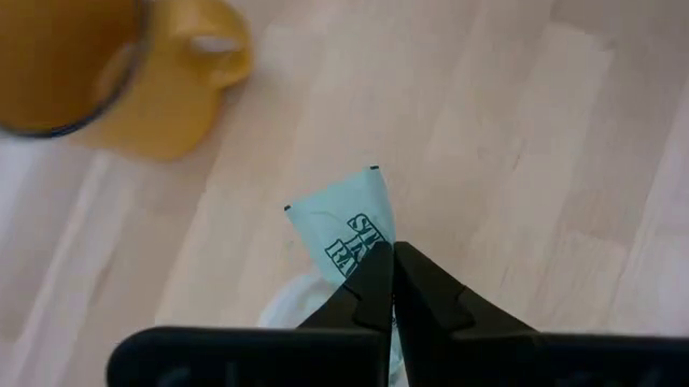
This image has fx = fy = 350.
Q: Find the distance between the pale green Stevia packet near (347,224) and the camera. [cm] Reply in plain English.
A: Depth: 11.5 cm.
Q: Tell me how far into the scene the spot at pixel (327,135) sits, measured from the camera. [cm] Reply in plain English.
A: Maybe 24.5 cm.
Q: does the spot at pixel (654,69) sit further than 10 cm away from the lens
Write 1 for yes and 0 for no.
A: 1
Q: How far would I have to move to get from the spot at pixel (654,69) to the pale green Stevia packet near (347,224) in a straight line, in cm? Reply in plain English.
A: 25.5 cm
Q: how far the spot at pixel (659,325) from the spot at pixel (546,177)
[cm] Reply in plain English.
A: Looks like 11.4 cm.
